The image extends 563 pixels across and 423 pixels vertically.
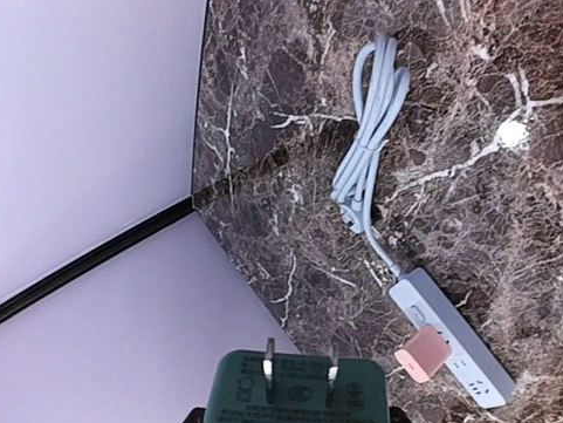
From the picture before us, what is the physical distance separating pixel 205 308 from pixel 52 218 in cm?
38.9

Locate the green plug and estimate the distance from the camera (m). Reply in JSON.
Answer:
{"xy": [296, 416], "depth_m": 0.078}

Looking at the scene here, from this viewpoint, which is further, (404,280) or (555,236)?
(404,280)

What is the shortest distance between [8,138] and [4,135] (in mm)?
11

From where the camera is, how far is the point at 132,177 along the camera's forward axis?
751 mm

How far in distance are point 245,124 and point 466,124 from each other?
0.336m

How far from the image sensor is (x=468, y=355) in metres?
0.345

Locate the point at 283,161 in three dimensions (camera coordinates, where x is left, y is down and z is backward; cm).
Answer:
(-0.3, -6.4, -51.0)

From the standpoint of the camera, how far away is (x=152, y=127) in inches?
26.27

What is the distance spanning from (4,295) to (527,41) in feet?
3.230

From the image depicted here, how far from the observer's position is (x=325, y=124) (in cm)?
40.9

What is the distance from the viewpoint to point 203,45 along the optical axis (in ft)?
1.797

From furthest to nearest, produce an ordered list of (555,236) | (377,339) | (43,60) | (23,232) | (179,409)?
(179,409)
(23,232)
(377,339)
(43,60)
(555,236)

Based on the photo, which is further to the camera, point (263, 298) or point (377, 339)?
point (263, 298)

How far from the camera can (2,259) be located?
2.123 feet

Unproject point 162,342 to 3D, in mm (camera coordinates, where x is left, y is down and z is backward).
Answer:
(262, 284, -818)

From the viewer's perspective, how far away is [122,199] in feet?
2.587

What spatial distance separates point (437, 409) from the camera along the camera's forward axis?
1.590 ft
